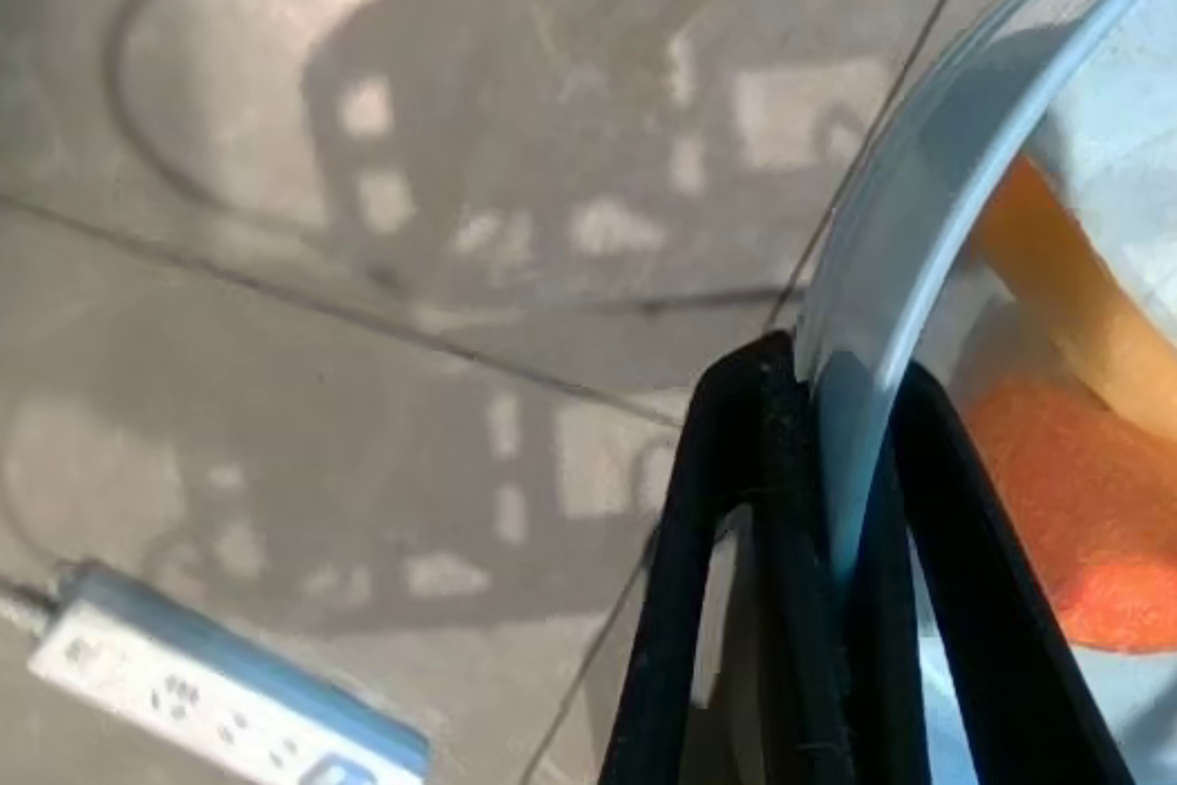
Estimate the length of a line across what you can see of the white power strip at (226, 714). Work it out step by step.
Real size ≈ 6.2 cm
Edges: (206, 756), (261, 646)
Apparent size = sqrt((261 - 206)^2 + (756 - 646)^2) = 123 px
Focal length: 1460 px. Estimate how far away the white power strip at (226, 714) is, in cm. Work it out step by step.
Distance from the camera = focal length * real size / apparent size = 1460 * 6.2 / 123 = 73.6 cm
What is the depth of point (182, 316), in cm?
64.5
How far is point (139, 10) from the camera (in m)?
0.564
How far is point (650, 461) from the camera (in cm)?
71.2
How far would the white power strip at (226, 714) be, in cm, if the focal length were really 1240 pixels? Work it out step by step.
Distance from the camera = focal length * real size / apparent size = 1240 * 6.2 / 123 = 62.5 cm
